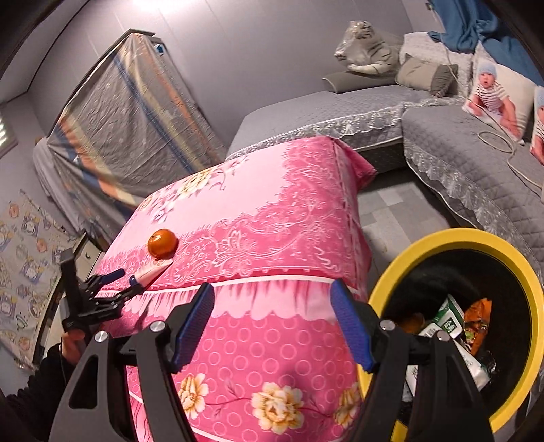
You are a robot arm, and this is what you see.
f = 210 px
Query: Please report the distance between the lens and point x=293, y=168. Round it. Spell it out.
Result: Thirty-eight centimetres
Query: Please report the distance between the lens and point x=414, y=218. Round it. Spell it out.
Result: Eighty-five centimetres
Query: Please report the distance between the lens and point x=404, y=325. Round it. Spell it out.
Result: Twenty-nine centimetres
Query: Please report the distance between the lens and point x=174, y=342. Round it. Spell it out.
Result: Seven centimetres
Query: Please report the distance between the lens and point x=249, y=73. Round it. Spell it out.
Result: One hundred forty-three centimetres
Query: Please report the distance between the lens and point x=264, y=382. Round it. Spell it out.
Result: Fifteen centimetres
